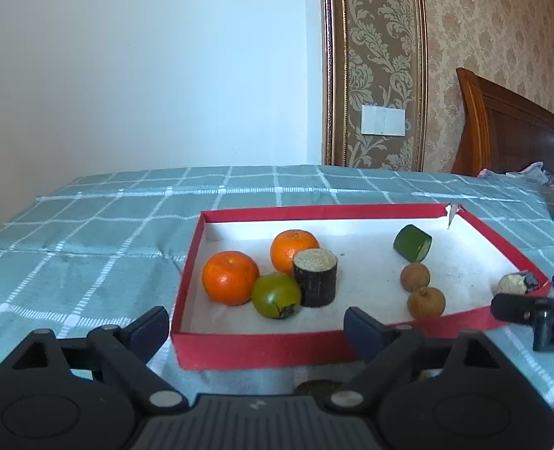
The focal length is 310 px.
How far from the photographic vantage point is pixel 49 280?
245 millimetres

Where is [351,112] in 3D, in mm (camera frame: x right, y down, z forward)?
(221, -331, 848)

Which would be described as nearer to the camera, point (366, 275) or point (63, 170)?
point (366, 275)

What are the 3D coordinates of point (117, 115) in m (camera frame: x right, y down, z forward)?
(-0.431, -0.306, 0.731)

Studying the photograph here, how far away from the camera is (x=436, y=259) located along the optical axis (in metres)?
0.301

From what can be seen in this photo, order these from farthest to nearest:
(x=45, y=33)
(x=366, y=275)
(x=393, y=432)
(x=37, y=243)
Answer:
1. (x=45, y=33)
2. (x=37, y=243)
3. (x=366, y=275)
4. (x=393, y=432)

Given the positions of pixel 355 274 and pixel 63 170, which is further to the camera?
pixel 63 170

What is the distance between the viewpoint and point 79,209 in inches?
16.79

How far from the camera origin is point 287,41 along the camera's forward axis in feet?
2.612

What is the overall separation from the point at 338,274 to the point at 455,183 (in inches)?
19.01

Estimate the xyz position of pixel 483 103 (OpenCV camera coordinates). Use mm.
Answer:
(827, -486, 959)

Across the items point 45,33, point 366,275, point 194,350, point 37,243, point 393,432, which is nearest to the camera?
point 393,432

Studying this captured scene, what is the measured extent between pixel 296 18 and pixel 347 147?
427mm

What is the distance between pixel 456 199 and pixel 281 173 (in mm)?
339

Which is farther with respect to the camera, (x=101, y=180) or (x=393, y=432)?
(x=101, y=180)

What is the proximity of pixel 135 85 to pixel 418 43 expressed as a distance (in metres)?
0.901

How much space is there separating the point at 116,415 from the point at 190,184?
20.35 inches

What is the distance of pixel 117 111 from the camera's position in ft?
2.383

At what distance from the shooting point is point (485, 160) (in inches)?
38.62

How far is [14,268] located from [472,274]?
50.3cm

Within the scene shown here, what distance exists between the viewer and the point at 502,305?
0.159 metres

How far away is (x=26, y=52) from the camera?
554mm

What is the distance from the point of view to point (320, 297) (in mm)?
223
